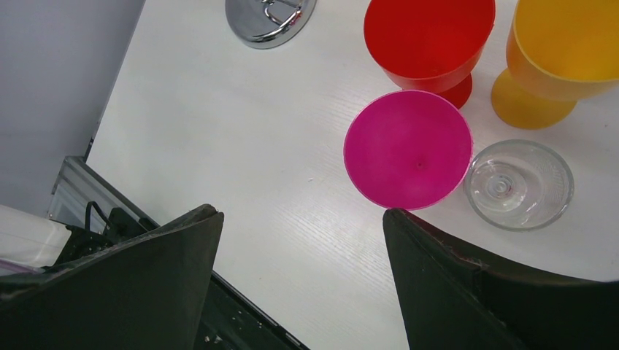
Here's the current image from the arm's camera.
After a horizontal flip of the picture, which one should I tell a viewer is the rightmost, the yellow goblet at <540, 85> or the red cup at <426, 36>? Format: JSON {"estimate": "the red cup"}
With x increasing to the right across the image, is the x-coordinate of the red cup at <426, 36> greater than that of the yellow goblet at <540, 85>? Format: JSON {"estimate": "no"}
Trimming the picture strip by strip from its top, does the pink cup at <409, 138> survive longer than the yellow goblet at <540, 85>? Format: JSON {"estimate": "yes"}
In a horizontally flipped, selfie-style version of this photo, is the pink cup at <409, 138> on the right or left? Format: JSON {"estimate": "left"}
